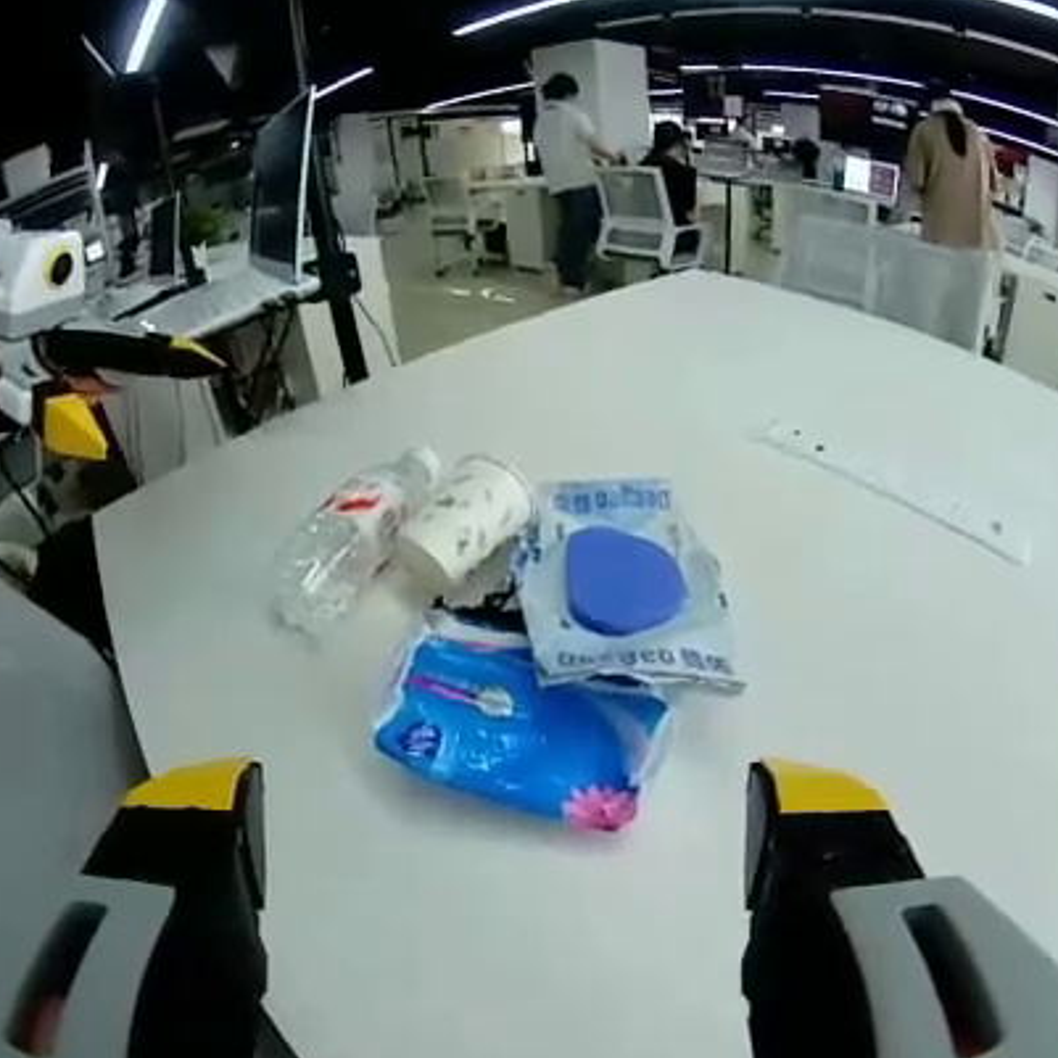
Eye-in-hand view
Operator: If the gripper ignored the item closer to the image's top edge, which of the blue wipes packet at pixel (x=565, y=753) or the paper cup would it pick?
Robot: the blue wipes packet
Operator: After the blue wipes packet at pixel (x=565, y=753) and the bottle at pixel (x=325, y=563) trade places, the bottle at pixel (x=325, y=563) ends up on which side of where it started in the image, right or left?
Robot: right
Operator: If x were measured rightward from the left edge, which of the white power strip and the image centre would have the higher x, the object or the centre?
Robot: the object
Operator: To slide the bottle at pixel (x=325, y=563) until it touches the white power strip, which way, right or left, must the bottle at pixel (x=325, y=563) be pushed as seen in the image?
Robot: right
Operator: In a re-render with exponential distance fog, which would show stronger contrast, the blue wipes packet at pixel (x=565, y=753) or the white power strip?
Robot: the blue wipes packet
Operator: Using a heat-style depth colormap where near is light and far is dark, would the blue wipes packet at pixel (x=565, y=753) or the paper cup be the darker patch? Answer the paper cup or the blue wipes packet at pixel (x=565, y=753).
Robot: the paper cup
